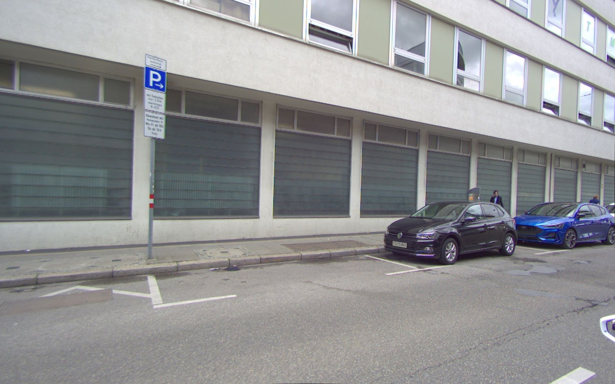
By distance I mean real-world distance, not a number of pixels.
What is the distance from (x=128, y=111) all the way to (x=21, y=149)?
2.27 m

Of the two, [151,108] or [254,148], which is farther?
[254,148]

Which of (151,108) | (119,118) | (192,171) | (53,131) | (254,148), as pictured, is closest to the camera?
(151,108)

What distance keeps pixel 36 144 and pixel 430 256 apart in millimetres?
9427

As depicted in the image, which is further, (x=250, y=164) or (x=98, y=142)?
(x=250, y=164)

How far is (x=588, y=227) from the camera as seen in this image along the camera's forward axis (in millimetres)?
10610

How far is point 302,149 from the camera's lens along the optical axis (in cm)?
1029

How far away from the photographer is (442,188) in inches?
544

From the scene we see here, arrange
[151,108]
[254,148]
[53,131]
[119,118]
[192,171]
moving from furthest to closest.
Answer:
1. [254,148]
2. [192,171]
3. [119,118]
4. [53,131]
5. [151,108]

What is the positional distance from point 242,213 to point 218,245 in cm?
163

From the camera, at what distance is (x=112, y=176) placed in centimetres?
779

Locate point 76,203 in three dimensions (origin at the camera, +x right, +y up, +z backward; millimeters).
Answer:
(-5542, -217, -7499)

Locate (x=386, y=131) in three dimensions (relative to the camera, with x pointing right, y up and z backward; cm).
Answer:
(332, 264, -1374)

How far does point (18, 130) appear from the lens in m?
6.88

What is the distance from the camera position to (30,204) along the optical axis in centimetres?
701

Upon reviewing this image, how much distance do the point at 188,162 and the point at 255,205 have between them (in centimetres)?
223

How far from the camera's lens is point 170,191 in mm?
8419

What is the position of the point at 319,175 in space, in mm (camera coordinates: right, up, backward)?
(323, 623, -10717)

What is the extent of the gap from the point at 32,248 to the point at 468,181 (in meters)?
15.5

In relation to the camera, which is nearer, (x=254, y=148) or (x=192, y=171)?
(x=192, y=171)

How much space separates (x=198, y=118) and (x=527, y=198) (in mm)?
17400

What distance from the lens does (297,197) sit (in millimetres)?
10384

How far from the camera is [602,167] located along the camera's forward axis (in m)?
21.9
